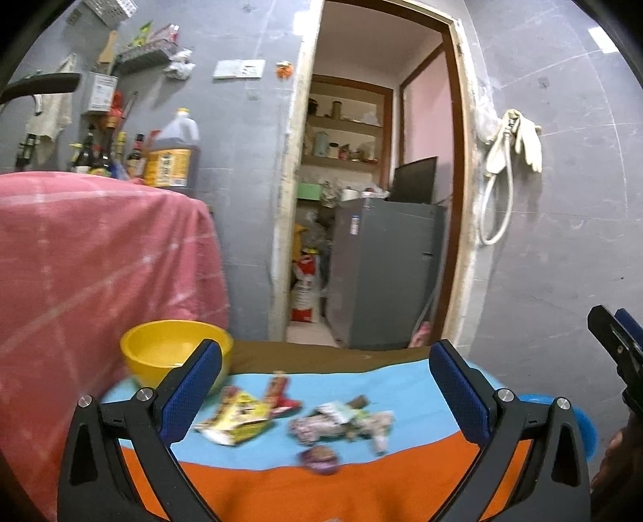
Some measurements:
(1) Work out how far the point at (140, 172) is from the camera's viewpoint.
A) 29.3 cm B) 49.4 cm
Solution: B) 49.4 cm
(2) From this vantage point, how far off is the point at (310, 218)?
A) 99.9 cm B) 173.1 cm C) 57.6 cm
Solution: B) 173.1 cm
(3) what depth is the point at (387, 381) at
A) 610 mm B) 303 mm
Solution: B) 303 mm
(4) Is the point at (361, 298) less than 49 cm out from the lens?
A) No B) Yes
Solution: A) No
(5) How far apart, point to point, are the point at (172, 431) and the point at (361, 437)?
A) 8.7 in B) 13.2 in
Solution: A) 8.7 in
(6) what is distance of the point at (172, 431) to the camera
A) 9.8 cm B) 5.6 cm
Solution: B) 5.6 cm
